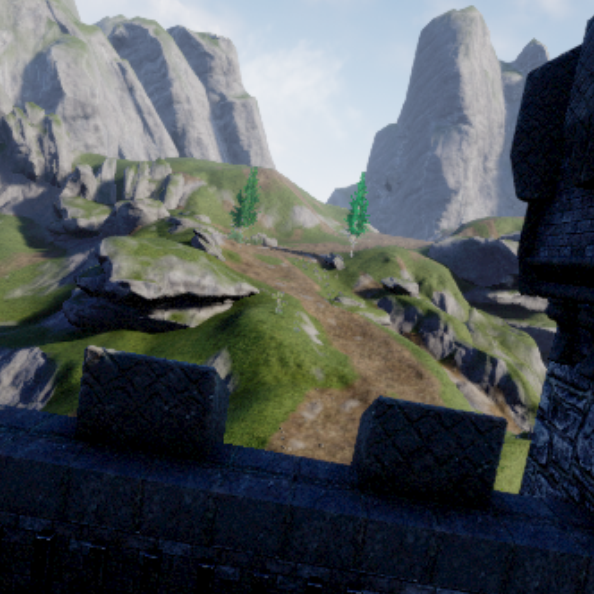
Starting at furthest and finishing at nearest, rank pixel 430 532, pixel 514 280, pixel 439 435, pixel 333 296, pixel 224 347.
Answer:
pixel 514 280
pixel 333 296
pixel 224 347
pixel 439 435
pixel 430 532

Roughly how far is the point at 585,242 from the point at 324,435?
2782cm

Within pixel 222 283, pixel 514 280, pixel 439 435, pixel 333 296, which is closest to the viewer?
pixel 439 435

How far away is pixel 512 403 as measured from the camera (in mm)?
48761

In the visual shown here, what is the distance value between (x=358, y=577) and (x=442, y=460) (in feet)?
4.63

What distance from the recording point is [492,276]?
239 feet

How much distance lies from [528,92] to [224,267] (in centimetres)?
5020

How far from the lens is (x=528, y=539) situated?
17.0ft

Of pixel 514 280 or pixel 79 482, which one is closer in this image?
pixel 79 482

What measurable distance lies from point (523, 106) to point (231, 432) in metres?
27.4

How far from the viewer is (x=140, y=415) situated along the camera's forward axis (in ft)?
19.3

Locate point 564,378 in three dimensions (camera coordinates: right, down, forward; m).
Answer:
(3.59, 1.11, 7.46)

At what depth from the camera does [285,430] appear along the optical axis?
32.9m

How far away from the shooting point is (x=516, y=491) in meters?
30.7

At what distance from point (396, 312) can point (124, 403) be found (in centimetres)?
5623

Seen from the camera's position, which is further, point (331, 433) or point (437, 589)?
point (331, 433)

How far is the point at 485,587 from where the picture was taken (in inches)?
202

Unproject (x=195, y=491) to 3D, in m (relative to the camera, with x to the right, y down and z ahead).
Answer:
(-0.93, 1.81, 5.23)

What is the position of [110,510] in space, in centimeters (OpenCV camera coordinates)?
(-173, 201, 530)

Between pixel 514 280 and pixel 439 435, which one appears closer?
pixel 439 435

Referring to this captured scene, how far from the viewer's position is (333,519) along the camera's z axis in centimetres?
517

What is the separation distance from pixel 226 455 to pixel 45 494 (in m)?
1.78

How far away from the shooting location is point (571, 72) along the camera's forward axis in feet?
25.6
